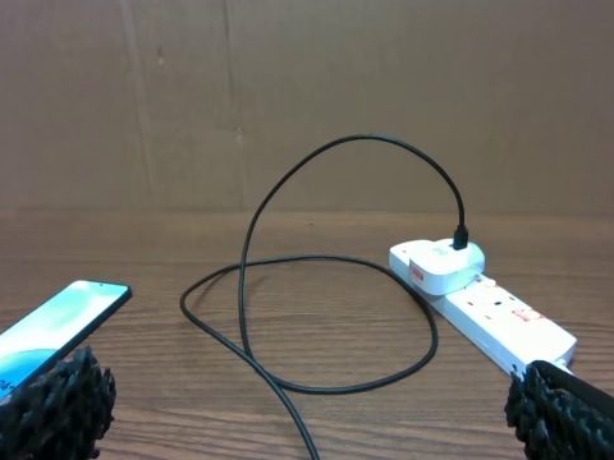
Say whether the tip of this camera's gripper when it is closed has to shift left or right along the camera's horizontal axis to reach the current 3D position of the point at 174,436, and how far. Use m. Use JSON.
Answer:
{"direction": "left", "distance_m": 0.095}

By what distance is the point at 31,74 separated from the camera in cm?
61.0

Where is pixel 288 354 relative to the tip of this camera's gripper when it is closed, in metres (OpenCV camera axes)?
(-0.019, 0.073, 0.265)

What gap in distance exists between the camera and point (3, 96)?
629 millimetres

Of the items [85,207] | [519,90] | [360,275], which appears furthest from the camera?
[85,207]

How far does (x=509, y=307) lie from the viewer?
0.362 metres

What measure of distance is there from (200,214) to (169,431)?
0.393 meters

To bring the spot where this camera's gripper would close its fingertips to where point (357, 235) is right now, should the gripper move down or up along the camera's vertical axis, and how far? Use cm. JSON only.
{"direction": "up", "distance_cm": 2.7}

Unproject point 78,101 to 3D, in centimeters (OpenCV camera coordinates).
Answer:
(-33.6, -19.0, 61.9)

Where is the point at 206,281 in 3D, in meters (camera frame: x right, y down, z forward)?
(-0.112, 0.058, 0.471)

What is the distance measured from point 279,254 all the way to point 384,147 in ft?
0.717

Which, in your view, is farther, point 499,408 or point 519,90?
point 519,90

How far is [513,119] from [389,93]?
0.172 m

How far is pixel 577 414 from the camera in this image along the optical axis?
0.243ft

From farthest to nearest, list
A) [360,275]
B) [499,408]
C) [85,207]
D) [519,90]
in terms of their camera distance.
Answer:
[85,207] → [519,90] → [360,275] → [499,408]

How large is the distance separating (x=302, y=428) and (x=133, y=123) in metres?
0.519

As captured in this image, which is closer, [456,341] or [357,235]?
[456,341]

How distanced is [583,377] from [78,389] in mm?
365

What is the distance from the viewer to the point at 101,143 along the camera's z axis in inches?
25.23

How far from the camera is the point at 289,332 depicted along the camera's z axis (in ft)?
1.268

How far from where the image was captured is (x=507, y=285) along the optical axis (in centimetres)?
43.8

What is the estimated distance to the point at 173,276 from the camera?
0.485m

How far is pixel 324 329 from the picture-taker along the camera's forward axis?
1.278ft

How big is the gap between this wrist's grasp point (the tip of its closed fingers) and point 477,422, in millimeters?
250

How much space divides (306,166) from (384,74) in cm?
16.8

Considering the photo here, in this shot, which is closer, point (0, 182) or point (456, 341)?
point (456, 341)

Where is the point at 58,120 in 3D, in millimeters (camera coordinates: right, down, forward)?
(-374, -165, 634)
